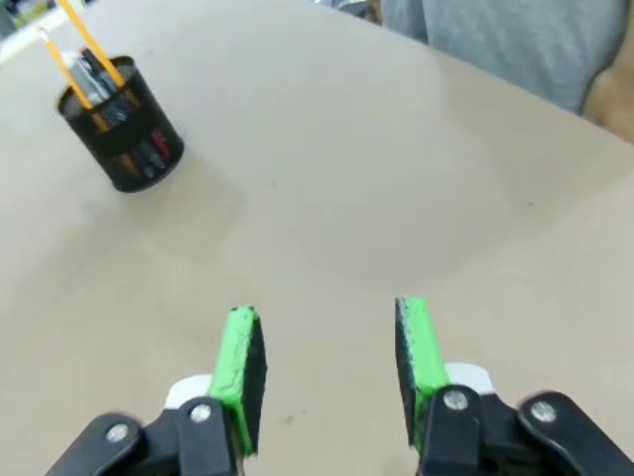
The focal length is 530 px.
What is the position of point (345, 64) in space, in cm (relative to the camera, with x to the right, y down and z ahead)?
(2.8, -16.9, 50.1)

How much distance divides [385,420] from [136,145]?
0.309m

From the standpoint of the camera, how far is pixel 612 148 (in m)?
0.346

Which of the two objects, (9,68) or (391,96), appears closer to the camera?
(391,96)

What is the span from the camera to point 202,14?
678 mm

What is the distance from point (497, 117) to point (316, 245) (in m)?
0.176

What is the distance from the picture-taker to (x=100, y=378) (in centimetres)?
35.6

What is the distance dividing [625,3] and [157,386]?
500 millimetres

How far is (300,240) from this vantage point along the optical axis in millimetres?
380

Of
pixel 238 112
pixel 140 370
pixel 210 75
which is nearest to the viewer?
pixel 140 370

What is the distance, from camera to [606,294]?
28.6 cm

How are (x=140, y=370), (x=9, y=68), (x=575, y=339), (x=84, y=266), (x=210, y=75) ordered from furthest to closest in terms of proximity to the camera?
(x=9, y=68) > (x=210, y=75) > (x=84, y=266) > (x=140, y=370) > (x=575, y=339)

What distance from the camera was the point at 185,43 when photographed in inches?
24.93

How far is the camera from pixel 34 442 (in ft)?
1.102

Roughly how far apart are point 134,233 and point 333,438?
252 mm

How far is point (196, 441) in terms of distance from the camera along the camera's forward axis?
0.098m

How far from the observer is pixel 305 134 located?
0.451 m

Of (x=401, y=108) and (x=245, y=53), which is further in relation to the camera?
(x=245, y=53)

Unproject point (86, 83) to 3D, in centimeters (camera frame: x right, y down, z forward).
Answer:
(-20.1, -13.3, 42.2)

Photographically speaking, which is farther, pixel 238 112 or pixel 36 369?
pixel 238 112

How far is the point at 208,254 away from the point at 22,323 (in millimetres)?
185

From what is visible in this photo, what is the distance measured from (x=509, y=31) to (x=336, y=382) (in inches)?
14.61

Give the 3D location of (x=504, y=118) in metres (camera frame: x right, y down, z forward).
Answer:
(0.147, -0.093, 0.395)
